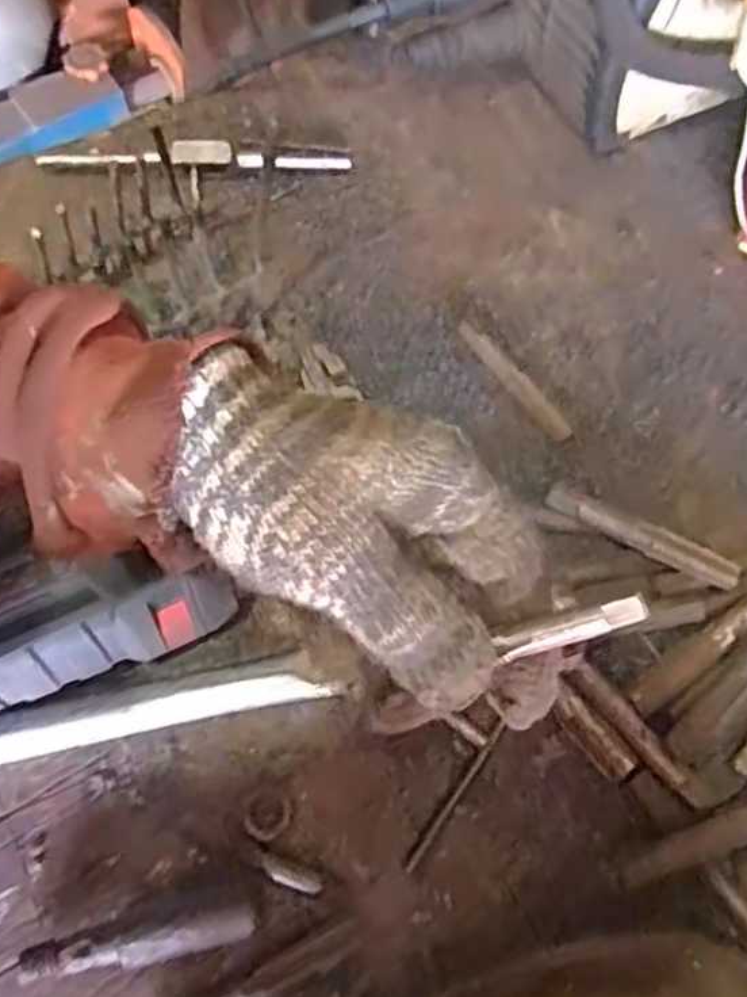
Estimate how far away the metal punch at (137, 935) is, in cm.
38.5
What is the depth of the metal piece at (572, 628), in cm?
26.7
